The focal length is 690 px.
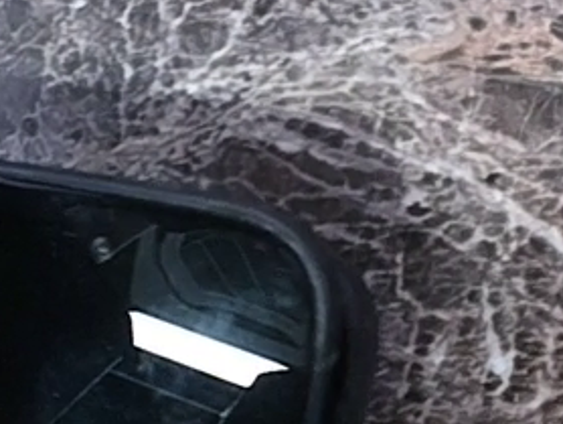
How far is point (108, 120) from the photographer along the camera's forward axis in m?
0.10

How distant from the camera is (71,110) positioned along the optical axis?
0.351ft

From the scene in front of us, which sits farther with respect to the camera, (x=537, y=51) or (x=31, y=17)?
(x=31, y=17)

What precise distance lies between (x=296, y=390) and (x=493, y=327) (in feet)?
0.10

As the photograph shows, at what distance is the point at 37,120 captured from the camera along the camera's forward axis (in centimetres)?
10.9

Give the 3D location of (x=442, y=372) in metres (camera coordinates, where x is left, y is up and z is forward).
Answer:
(-0.022, -0.021, 0.091)

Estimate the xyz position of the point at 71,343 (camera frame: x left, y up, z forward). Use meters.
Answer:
(0.027, -0.017, 0.085)

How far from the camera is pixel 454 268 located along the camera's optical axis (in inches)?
3.57

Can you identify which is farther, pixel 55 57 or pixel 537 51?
pixel 55 57

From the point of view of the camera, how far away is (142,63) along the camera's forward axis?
103 mm

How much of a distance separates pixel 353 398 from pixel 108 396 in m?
0.03

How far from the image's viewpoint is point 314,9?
0.10 meters

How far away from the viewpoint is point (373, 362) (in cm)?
9.0

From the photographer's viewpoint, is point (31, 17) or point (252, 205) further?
point (31, 17)

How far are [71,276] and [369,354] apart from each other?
1.54 inches

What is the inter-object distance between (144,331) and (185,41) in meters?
0.04

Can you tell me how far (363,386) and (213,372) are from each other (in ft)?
0.07

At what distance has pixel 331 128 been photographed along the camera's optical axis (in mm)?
95

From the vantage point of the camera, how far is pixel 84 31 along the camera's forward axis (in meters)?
0.11

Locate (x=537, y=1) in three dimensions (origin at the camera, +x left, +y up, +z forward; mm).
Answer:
(-35, 29, 87)

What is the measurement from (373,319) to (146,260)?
0.100ft
